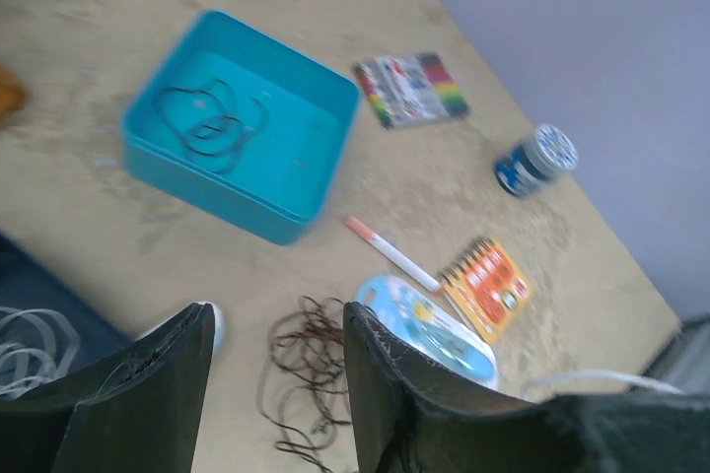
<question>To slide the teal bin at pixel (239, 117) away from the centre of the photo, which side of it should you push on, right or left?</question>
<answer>Right</answer>
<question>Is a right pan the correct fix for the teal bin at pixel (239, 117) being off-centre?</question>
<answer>No</answer>
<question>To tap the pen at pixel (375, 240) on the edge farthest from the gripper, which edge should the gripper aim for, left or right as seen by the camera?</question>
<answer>Right</answer>
